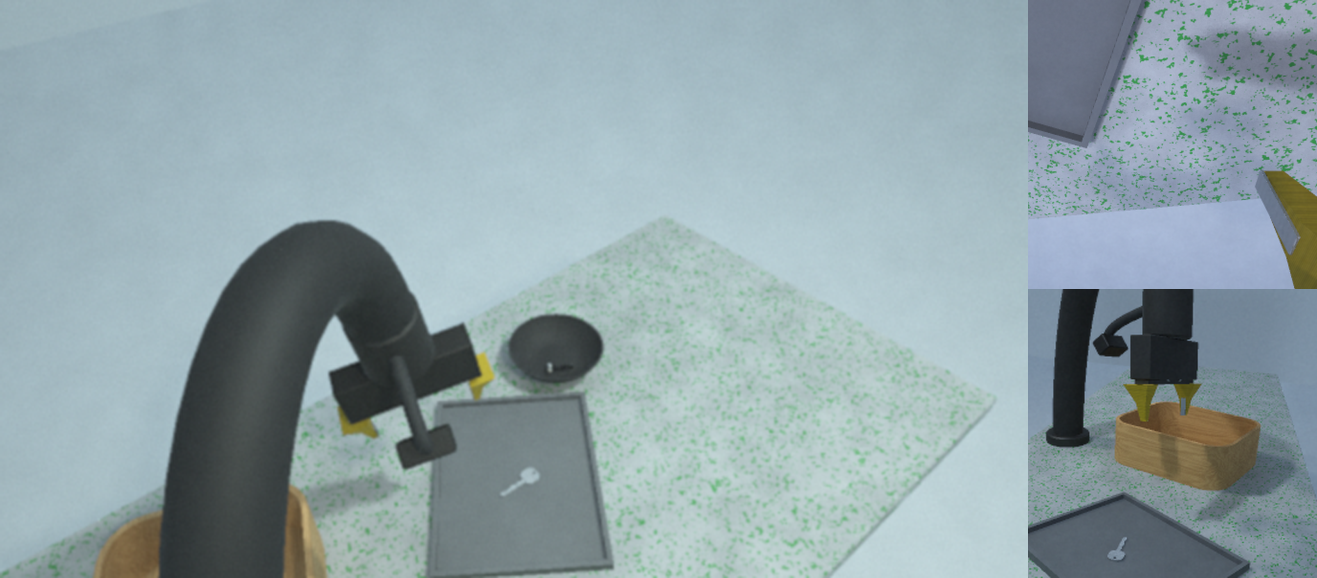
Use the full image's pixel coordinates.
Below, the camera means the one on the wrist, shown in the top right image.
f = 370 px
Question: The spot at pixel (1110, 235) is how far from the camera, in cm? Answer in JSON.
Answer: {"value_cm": 170.8}

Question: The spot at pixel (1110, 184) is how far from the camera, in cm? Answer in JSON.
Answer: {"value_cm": 38.4}

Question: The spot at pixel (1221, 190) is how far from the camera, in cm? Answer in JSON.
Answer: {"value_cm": 38.9}

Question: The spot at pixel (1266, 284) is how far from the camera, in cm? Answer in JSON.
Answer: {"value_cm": 198.4}

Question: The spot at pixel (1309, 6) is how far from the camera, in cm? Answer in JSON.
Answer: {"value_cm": 25.2}

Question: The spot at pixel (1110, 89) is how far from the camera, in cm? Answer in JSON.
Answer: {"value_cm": 29.4}

